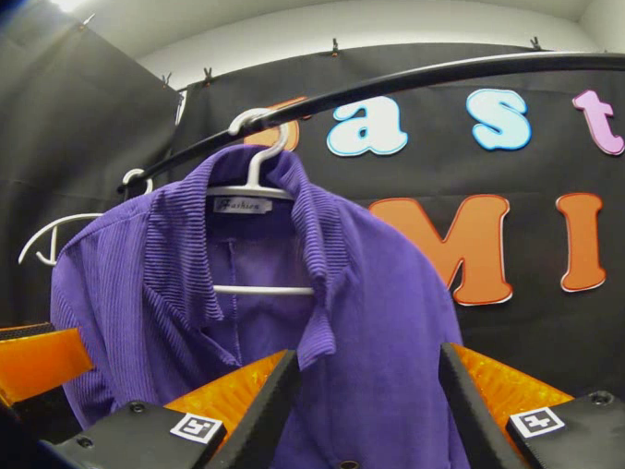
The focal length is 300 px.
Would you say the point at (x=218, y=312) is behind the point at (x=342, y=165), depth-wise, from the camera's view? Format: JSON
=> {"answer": false}
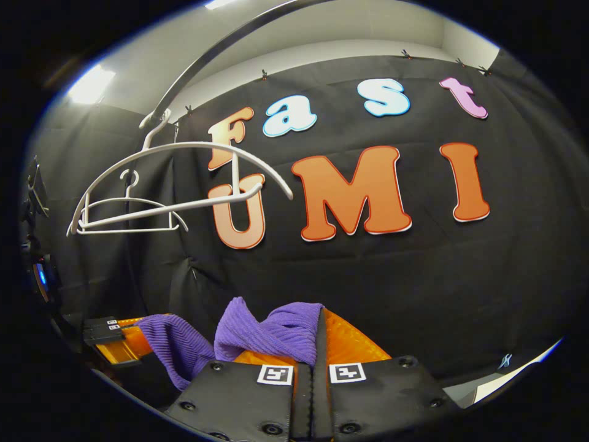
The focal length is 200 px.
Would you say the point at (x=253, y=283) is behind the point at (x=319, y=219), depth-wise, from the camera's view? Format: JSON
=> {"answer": true}
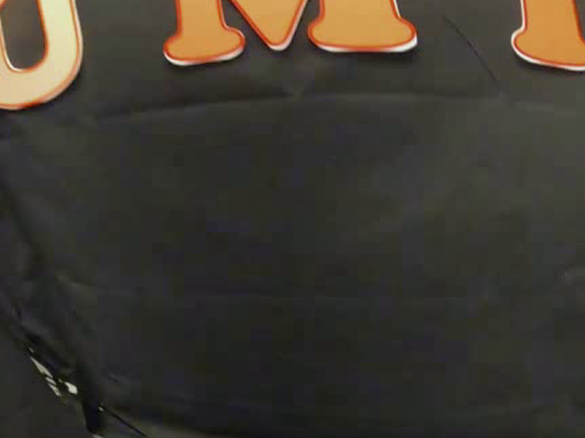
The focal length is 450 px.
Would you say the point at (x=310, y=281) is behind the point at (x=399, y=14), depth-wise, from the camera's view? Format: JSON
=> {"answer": true}
